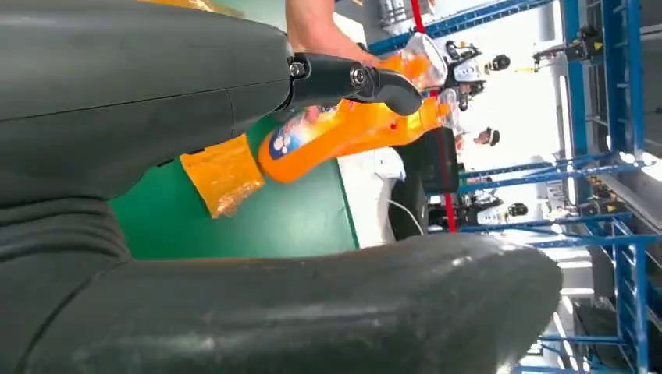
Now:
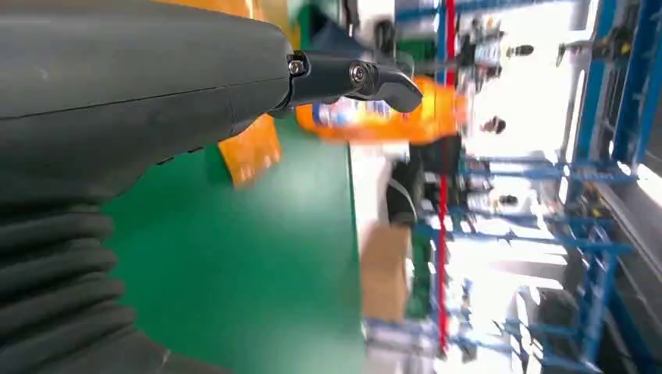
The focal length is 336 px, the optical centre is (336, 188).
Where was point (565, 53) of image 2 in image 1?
[541, 61]
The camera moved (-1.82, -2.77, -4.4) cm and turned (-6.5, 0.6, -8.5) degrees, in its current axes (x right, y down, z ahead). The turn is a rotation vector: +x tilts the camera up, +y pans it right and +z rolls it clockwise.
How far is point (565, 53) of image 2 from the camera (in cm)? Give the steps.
In image 1: (541, 61)
Lens distortion: small
Without the rotation = (541, 61) rotated by (6.5, -0.6, 8.5) degrees = (565, 50)
Parallax in y = 50 - 53 = -3 px, too small to triangulate
Depth ≈ 288.5 cm
